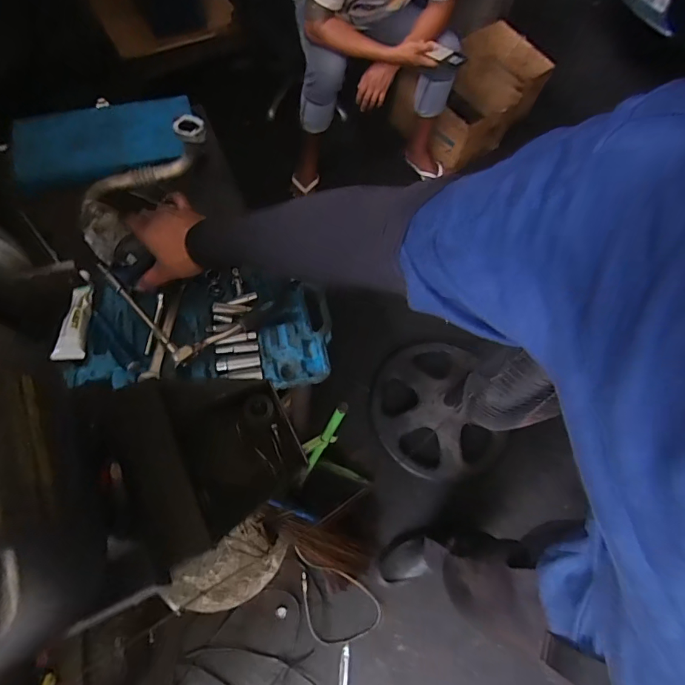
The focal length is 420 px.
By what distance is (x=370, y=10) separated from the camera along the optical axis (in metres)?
1.366

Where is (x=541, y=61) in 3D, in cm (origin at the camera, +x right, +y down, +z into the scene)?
(87.7, -124.1, 186.1)

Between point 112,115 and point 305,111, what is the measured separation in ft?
2.731

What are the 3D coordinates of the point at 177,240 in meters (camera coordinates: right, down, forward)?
(-0.216, -0.133, 0.550)

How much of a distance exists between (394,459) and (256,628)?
60.4cm

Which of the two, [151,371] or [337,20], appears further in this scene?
[337,20]

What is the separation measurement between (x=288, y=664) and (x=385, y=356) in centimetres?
91.8

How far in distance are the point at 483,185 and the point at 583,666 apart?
0.504 metres

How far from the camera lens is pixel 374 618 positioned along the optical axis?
3.904ft

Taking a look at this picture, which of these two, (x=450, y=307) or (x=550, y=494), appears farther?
(x=550, y=494)

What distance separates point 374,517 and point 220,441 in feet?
3.127

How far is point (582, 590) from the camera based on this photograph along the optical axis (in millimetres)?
474

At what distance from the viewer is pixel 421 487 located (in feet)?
4.292

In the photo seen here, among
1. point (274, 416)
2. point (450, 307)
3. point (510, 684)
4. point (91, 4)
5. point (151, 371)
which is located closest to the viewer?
point (450, 307)

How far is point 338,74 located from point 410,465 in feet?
4.181

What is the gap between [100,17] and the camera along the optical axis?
1447mm

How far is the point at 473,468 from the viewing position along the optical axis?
52.11 inches

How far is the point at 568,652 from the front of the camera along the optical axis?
465 millimetres

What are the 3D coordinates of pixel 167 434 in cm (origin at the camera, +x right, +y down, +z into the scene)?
(-14.7, 7.8, 35.3)

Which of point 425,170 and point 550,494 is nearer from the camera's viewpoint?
point 550,494

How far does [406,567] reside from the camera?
3.940ft

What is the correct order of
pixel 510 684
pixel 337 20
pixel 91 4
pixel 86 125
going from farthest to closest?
pixel 91 4
pixel 337 20
pixel 510 684
pixel 86 125

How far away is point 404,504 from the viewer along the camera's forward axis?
128.3 centimetres
